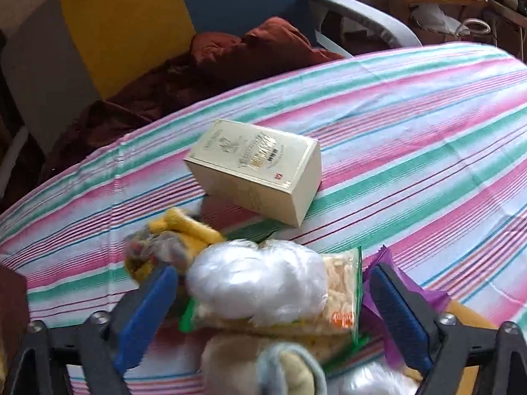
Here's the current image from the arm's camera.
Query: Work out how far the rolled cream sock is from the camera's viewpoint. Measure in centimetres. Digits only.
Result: 9.1
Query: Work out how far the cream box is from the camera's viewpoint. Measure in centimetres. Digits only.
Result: 18.2
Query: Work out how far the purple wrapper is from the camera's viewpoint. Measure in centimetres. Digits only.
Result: 12.9
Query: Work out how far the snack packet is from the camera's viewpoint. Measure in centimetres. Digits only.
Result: 13.3
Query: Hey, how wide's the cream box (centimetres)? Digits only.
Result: 6.9
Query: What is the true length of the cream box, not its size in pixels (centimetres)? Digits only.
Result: 10.8
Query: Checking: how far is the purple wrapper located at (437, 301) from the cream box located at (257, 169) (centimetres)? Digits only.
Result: 15.2
